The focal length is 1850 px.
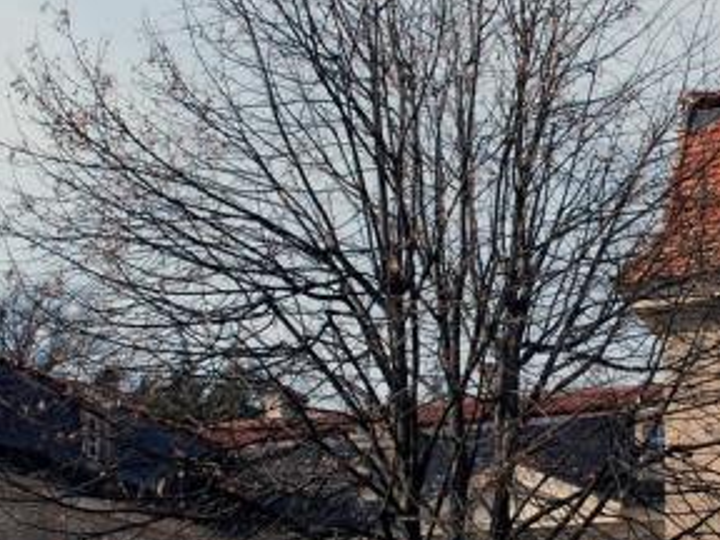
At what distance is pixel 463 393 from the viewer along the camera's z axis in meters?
10.2

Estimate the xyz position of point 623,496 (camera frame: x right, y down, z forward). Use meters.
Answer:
(1.43, 1.23, 9.99)

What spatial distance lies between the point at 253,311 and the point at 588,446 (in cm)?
202

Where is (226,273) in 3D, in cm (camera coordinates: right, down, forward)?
(-72, 2, 1024)

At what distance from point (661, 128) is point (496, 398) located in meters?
1.81

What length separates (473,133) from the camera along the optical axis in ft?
33.7

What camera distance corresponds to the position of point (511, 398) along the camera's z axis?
9991mm

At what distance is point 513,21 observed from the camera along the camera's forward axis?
10.4m

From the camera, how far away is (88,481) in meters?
10.4

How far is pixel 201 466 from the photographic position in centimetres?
1020

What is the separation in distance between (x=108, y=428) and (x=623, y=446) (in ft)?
9.45

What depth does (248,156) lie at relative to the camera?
10523 millimetres

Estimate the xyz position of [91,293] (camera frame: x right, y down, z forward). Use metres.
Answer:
(-1.47, 0.14, 10.40)

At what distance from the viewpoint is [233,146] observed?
34.6ft

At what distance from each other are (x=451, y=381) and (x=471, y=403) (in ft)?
1.40

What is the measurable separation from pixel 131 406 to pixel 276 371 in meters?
0.84

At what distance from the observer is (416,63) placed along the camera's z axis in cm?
1045

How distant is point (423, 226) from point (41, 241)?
2.13m
